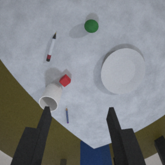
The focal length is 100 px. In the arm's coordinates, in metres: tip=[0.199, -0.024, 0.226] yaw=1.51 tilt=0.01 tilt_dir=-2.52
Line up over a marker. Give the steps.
Marker: pixel (51, 48)
Spot straight below the gripper: (80, 63)
Gap right in the image ~ -0.096 m
Gap up in the image ~ 0.055 m
Image right, in the arm's axes = (cos(yaw), sin(yaw)) = (cos(1.51), sin(1.51)) = (0.061, 0.998)
Image up, in the arm's axes = (-sin(yaw), cos(yaw)) = (-0.998, 0.061)
Move = gap right * image right + gap up * image up = -0.096 * (0.061, 0.998) + 0.055 * (-0.998, 0.061) = (-0.061, -0.092) m
New position = tip + move = (0.199, -0.024) + (-0.061, -0.092) = (0.138, -0.116) m
Distance to move = sqrt((-0.061)**2 + (-0.092)**2) = 0.110 m
Lined up already (within 0.02 m)? 0.110 >= 0.02, so no
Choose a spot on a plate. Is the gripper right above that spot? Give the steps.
Plate: pixel (123, 71)
Spot straight below the gripper: (80, 63)
Gap right in the image ~ 0.161 m
Gap up in the image ~ -0.023 m
Image right, in the arm's axes = (cos(yaw), sin(yaw)) = (cos(1.51), sin(1.51)) = (0.061, 0.998)
Image up, in the arm's axes = (-sin(yaw), cos(yaw)) = (-0.998, 0.061)
Move = gap right * image right + gap up * image up = 0.161 * (0.061, 0.998) + (-0.023) * (-0.998, 0.061) = (0.033, 0.159) m
New position = tip + move = (0.199, -0.024) + (0.033, 0.159) = (0.232, 0.135) m
Distance to move = sqrt(0.033**2 + 0.159**2) = 0.162 m
Lined up (within 0.02 m)? 0.162 >= 0.02, so no
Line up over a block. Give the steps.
Block: pixel (65, 80)
Spot straight below the gripper: (80, 63)
Gap right in the image ~ -0.051 m
Gap up in the image ~ -0.054 m
Image right, in the arm's axes = (cos(yaw), sin(yaw)) = (cos(1.51), sin(1.51)) = (0.061, 0.998)
Image up, in the arm's axes = (-sin(yaw), cos(yaw)) = (-0.998, 0.061)
Move = gap right * image right + gap up * image up = -0.051 * (0.061, 0.998) + (-0.054) * (-0.998, 0.061) = (0.051, -0.054) m
New position = tip + move = (0.199, -0.024) + (0.051, -0.054) = (0.250, -0.078) m
Distance to move = sqrt(0.051**2 + (-0.054)**2) = 0.074 m
Lined up already (within 0.02 m)? 0.074 >= 0.02, so no
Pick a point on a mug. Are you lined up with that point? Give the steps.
Mug: pixel (52, 93)
Spot straight below the gripper: (80, 63)
Gap right in the image ~ -0.091 m
Gap up in the image ~ -0.082 m
Image right, in the arm's axes = (cos(yaw), sin(yaw)) = (cos(1.51), sin(1.51)) = (0.061, 0.998)
Image up, in the arm's axes = (-sin(yaw), cos(yaw)) = (-0.998, 0.061)
Move = gap right * image right + gap up * image up = -0.091 * (0.061, 0.998) + (-0.082) * (-0.998, 0.061) = (0.076, -0.096) m
New position = tip + move = (0.199, -0.024) + (0.076, -0.096) = (0.275, -0.120) m
Distance to move = sqrt(0.076**2 + (-0.096)**2) = 0.122 m
Lined up (within 0.02 m)? 0.122 >= 0.02, so no
